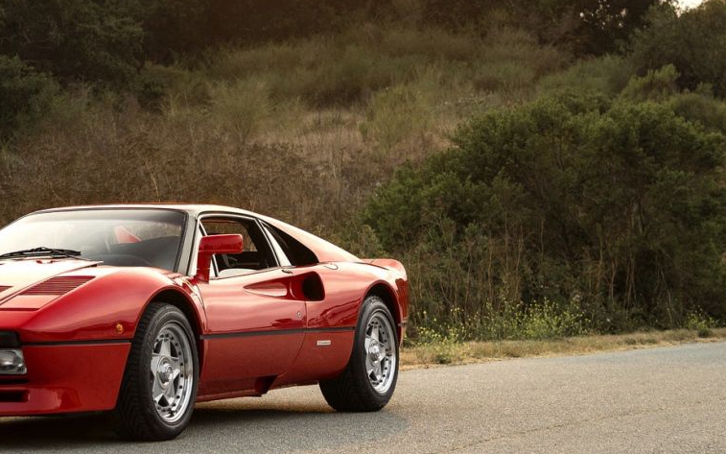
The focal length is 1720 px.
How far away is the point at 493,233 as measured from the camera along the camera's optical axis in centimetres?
2664

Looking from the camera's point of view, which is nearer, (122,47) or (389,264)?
(389,264)

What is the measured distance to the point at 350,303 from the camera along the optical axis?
1178 centimetres

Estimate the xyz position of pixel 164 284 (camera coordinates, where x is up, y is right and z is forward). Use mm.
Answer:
(-330, -1129, 9778)

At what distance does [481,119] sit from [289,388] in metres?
15.5

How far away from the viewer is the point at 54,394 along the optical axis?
900 cm

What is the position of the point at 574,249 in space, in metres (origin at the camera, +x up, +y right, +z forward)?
(-0.34, 3.29, 27.41)

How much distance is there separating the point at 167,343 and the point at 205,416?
198 centimetres

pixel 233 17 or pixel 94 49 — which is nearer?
pixel 94 49

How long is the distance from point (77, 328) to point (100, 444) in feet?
2.72

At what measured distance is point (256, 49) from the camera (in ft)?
186

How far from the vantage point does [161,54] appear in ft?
191

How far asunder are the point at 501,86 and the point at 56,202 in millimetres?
32760

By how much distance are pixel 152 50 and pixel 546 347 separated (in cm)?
4006

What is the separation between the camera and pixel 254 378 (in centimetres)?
1089

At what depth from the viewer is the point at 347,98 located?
5094 cm

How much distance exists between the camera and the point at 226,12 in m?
59.0

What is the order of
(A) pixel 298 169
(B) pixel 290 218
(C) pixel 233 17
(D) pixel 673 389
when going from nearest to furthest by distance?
(D) pixel 673 389 → (B) pixel 290 218 → (A) pixel 298 169 → (C) pixel 233 17

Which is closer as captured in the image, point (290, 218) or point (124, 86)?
point (290, 218)

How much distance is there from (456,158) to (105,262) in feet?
61.3

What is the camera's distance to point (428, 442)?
1002cm

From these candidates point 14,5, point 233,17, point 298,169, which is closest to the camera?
point 298,169

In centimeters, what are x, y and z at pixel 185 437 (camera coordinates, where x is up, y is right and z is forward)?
(-124, -104, 1015)
